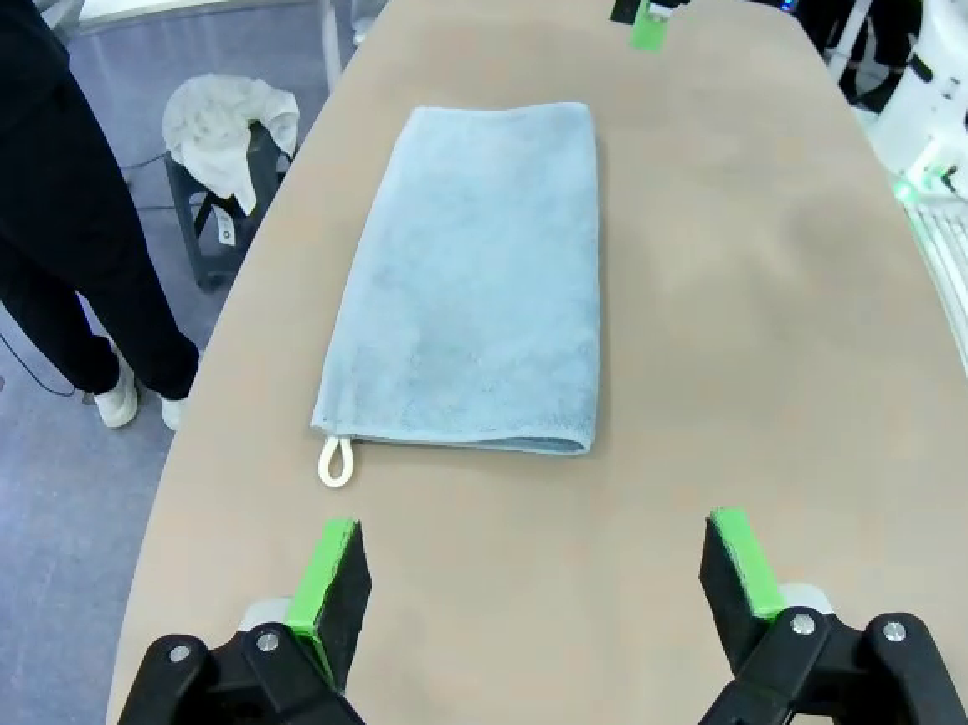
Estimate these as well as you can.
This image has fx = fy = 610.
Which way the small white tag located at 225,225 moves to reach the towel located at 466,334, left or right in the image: right.
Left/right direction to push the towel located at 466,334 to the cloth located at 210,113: left.
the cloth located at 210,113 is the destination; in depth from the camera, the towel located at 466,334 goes farther
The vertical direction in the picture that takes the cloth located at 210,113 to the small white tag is down.
